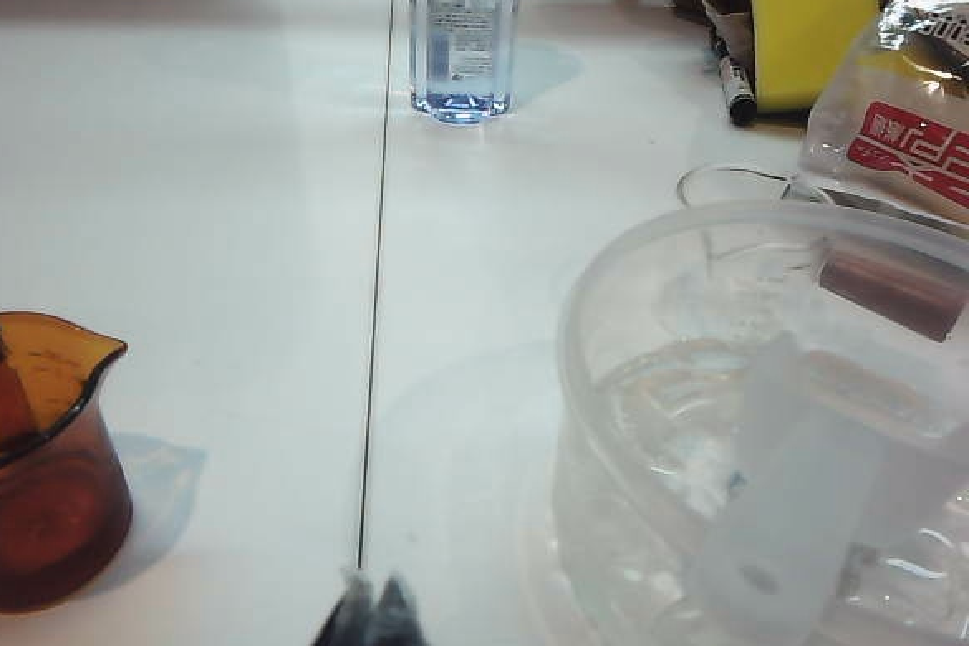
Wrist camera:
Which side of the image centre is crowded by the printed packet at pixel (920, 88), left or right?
Right
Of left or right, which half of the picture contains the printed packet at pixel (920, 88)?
Right
